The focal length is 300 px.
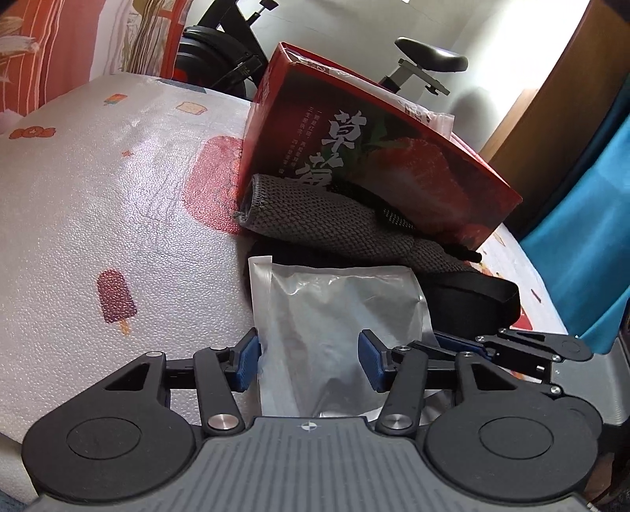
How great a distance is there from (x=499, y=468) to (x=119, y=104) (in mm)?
449

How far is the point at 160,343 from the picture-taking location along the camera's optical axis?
5.47 inches

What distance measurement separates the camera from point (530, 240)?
0.599 metres

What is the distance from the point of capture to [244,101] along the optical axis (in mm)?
459

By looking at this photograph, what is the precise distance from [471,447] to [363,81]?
425mm

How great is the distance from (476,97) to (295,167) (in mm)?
877

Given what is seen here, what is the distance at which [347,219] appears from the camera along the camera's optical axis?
0.215 m

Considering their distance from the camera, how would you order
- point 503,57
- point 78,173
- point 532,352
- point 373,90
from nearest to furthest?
point 532,352, point 78,173, point 373,90, point 503,57

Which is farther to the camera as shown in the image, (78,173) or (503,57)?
(503,57)

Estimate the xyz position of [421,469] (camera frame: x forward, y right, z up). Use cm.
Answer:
(4.3, 2.1, -3.9)

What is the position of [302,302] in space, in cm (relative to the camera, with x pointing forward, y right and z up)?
(15.2, -0.4, -2.0)

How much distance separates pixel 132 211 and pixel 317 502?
0.216 metres

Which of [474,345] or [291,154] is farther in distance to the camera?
[291,154]

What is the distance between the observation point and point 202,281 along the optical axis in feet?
0.586

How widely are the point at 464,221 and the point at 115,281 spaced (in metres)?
0.333

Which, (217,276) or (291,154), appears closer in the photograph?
(217,276)

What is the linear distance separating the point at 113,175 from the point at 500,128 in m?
0.857

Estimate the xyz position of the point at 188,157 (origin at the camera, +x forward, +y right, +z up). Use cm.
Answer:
(26.2, -12.2, 10.7)

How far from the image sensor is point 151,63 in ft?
1.536

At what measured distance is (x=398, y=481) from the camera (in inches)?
1.60

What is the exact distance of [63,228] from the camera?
0.484 feet

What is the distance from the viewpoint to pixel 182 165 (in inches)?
9.82

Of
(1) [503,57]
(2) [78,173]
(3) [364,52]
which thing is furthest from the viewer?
(3) [364,52]
